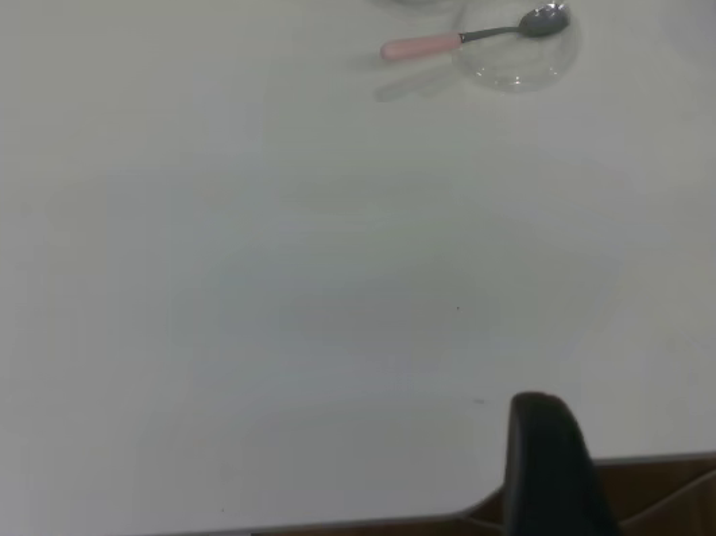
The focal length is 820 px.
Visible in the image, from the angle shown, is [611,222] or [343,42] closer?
[611,222]

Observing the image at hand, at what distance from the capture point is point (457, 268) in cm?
51.2

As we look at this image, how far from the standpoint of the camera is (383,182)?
54.0 cm

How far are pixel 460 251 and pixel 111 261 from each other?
0.220 meters

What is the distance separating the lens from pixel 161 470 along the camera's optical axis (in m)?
0.471

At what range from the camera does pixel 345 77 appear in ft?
1.891

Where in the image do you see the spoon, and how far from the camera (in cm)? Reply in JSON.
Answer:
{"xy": [473, 37], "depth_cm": 58.0}

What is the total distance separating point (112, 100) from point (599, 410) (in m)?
0.381

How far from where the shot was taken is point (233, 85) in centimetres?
57.9

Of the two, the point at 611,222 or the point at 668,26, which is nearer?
the point at 611,222

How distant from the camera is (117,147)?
56.2cm

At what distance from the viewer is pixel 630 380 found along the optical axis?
477mm

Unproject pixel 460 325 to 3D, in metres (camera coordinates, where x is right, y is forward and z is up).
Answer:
(0.062, 0.496, -0.035)

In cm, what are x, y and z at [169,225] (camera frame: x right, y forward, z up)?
(-12.1, 53.5, 2.7)

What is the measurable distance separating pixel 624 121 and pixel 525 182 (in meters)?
0.082

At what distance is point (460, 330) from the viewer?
0.495 metres

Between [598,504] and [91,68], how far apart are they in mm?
568
